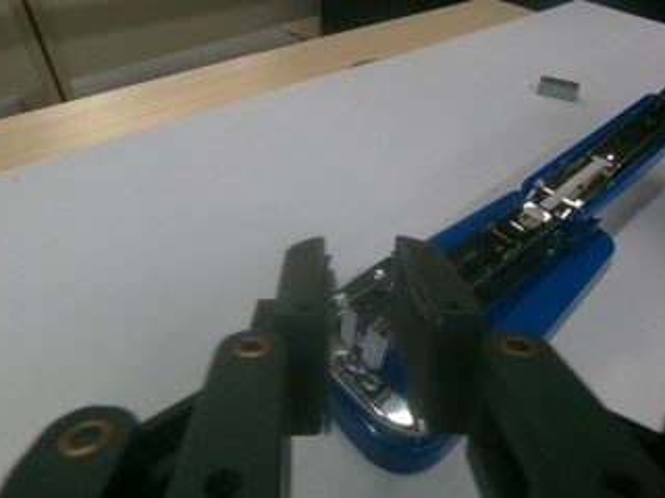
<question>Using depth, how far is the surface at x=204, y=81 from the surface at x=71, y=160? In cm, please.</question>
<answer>Approximately 14.6 centimetres</answer>
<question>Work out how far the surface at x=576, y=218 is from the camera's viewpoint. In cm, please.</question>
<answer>Approximately 16.5 centimetres</answer>
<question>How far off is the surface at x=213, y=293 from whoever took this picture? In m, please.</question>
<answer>Approximately 0.167 metres</answer>
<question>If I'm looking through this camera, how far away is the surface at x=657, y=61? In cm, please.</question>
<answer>Approximately 34.8 centimetres</answer>
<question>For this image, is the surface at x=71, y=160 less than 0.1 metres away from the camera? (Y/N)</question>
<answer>N</answer>
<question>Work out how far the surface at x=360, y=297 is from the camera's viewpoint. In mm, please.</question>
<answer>Approximately 116 millimetres</answer>
